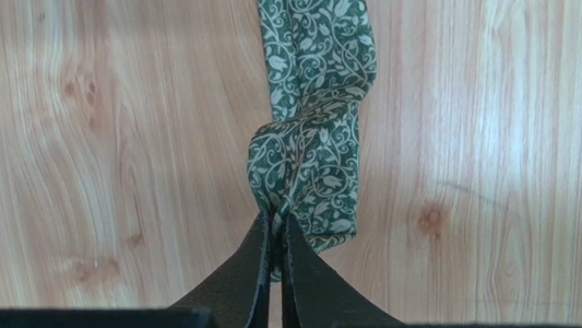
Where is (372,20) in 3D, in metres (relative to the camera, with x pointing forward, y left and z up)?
(0.198, -0.034, 0.060)

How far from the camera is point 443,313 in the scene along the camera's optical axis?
222 mm

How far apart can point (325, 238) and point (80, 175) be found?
12.8cm

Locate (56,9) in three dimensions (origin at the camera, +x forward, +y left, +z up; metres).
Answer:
(0.211, 0.107, 0.070)

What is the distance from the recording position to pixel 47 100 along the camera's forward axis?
221 millimetres

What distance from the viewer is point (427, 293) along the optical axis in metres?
0.221

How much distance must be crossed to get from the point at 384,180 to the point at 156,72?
0.374ft

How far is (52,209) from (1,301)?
6.4cm

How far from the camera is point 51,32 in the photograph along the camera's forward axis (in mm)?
214

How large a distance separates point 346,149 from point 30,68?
15.6 cm

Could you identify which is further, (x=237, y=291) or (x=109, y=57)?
(x=109, y=57)

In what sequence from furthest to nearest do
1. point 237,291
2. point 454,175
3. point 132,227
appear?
point 132,227, point 454,175, point 237,291

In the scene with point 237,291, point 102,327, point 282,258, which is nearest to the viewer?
point 102,327

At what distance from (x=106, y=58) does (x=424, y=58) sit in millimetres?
141

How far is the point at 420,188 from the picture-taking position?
0.211 m

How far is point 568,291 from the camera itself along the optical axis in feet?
0.700

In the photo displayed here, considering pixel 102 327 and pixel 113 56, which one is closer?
pixel 102 327

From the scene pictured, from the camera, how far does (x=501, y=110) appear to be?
0.657ft

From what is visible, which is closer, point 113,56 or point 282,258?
point 282,258

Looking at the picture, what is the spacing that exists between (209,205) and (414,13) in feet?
0.408

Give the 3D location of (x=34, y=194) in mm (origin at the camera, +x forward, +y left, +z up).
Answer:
(232, 129, -15)

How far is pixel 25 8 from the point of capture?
0.698ft

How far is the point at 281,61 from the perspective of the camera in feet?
0.649
